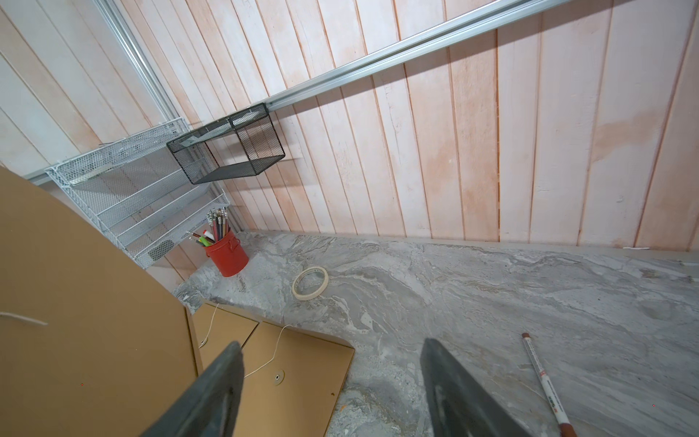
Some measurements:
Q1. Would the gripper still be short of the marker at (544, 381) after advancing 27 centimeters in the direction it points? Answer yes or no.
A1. no

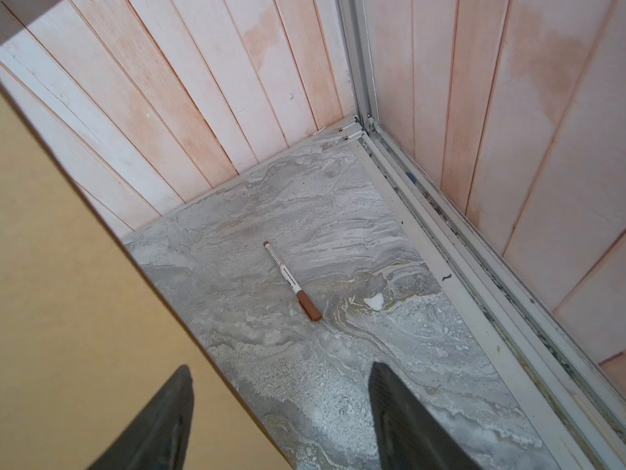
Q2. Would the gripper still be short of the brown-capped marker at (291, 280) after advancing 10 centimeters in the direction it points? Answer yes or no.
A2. yes

